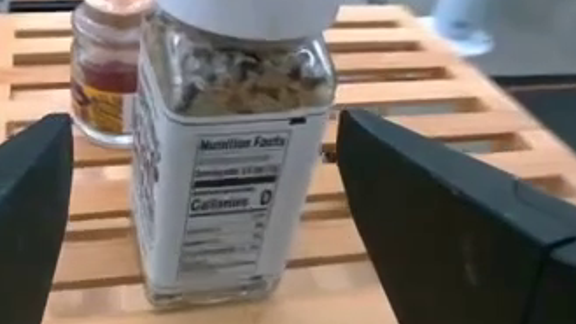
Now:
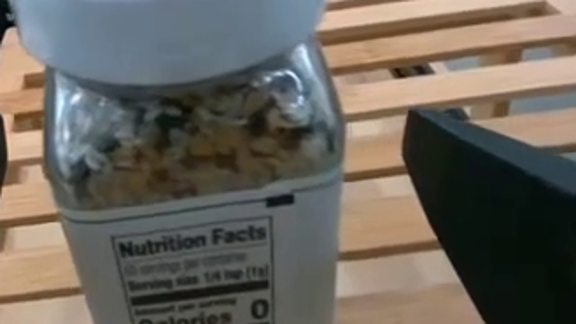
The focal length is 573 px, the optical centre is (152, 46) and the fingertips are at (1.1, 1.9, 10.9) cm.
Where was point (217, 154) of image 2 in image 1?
[270, 88]
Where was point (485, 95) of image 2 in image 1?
[375, 101]
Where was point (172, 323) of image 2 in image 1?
[212, 203]
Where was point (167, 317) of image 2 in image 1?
[210, 199]
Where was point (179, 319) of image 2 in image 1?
[217, 201]
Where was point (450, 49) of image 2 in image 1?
[350, 68]
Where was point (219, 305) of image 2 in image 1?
[243, 192]
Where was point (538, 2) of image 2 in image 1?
[412, 41]
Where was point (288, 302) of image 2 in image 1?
[283, 192]
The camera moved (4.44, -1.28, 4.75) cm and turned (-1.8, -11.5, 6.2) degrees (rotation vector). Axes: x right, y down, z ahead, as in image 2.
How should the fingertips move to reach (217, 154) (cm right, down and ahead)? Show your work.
In image 1: (270, 88)
Lens distortion: small
With the camera's turn undone = (270, 88) rotated by (1.8, 11.5, -6.2) degrees = (400, 52)
Shift in x = 400 - 217 = 183 px
Pixels from centre = 400 - 152 = 248 px
Depth = (focal length × move right - pixels from centre × move ahead) / shift = (573 × 4.44 - 248 × 4.75) / 183 = (2544.12 - 1178) / 183 = 1366.12 / 183 = 7.5 cm
Right of the camera = (x - centre x) × depth / focal length = (217 - 152) × 7.5 / 573 = 0.9 cm
Down from the camera = (y - centre y) × depth / focal length = (154 - 46) × 7.5 / 573 = 1.4 cm
From the fingertips = (right, down, depth) - fingertips = (0.9, 1.4, 7.5) - (1.1, 1.9, 10.9) = (-0.2, -0.5, -3.4) cm
Between the fingers? maybe
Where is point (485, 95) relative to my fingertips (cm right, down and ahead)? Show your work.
In image 1: (375, 101)
Lens distortion: small
With the camera's turn undone = (375, 101) rotated by (1.8, 11.5, -6.2) degrees = (524, 54)
Shift in y = 54 - 95 = -41 px
Pixels from centre = 54 - 46 = 8 px
Depth = (focal length × move down - pixels from centre × move ahead) / shift = (573 × (-1.28) - 8 × 4.75) / (-41) = (-733.44 - 38) / (-41) = -771.44 / (-41) = 18.8 cm
Right of the camera = (x - centre x) × depth / focal length = (485 - 152) × 18.8 / 573 = 10.9 cm
Down from the camera = (y - centre y) × depth / focal length = (95 - 46) × 18.8 / 573 = 1.6 cm
From the fingertips = (right, down, depth) - fingertips = (10.9, 1.6, 18.8) - (1.1, 1.9, 10.9) = (9.8, -0.3, 7.9) cm
Between the fingers? no
